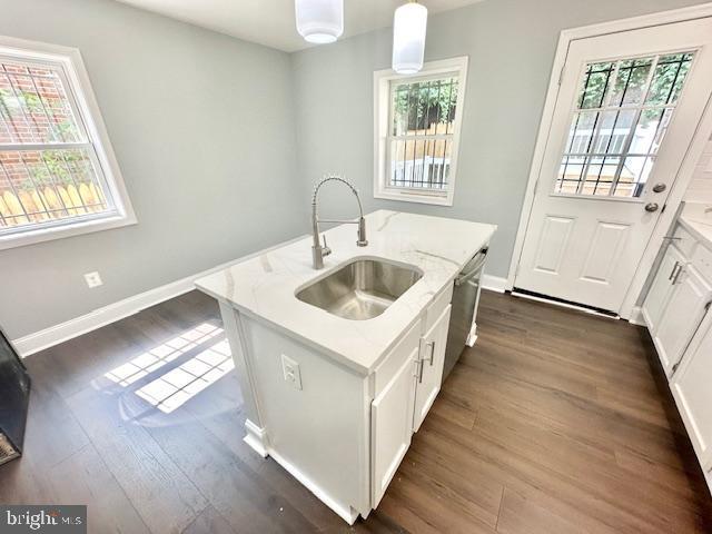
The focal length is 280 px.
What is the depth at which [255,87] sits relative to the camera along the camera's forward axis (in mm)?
3053

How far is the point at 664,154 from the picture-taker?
1909 millimetres

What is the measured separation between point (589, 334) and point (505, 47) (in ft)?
7.63

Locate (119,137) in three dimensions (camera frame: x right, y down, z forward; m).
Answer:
(-1.89, -1.03, 2.23)

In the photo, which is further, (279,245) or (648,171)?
(279,245)

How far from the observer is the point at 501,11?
6.95 ft

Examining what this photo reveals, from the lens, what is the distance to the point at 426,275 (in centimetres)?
119

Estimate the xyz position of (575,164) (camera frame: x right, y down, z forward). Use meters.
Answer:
(1.74, -0.82, 2.22)

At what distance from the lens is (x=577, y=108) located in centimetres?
210

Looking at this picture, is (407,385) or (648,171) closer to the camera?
(407,385)

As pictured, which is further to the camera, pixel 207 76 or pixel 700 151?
pixel 207 76

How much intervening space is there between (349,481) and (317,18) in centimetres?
179

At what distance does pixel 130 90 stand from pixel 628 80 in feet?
12.1

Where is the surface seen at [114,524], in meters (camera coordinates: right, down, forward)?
(-0.98, 1.04, 1.13)

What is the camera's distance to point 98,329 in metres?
2.32

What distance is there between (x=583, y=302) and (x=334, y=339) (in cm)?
265

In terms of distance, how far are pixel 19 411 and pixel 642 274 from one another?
4208 millimetres

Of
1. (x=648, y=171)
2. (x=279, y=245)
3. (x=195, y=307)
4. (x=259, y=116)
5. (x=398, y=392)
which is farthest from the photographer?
(x=279, y=245)

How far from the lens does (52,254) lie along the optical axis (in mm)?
2078

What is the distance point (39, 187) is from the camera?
2.02 m

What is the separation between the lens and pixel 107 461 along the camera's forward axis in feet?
4.48

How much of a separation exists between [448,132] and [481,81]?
1.62 ft

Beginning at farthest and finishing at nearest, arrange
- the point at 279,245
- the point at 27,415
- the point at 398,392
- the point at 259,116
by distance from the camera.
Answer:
the point at 279,245
the point at 259,116
the point at 27,415
the point at 398,392
